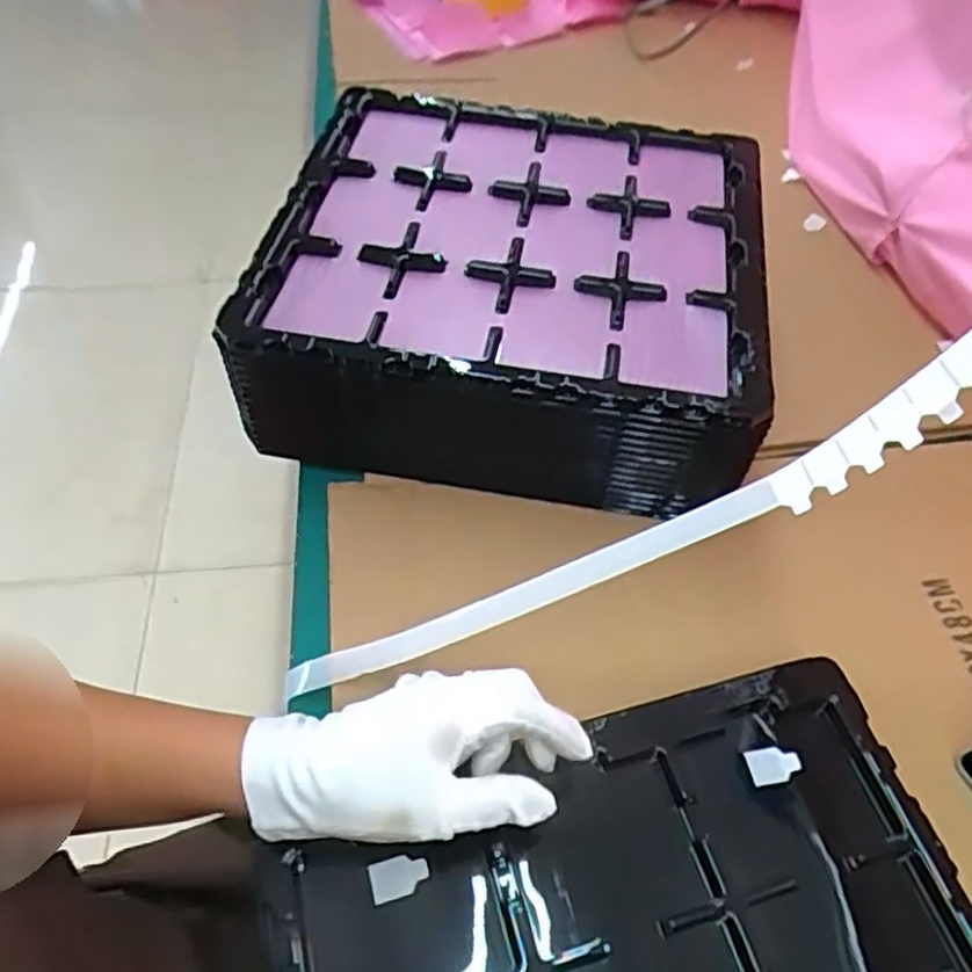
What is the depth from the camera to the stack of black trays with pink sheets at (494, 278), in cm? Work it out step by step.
Edges: (214, 319), (767, 316)
Physical size parallel to the image plane ≈ 46.2 cm
Size in the image = sqrt((767 - 214)^2 + (319 - 316)^2) = 553 px
Focal length ≈ 780 px
Distance from the camera = focal length * physical size / size in the image = 780 * 46.2 / 553 = 65.2 cm
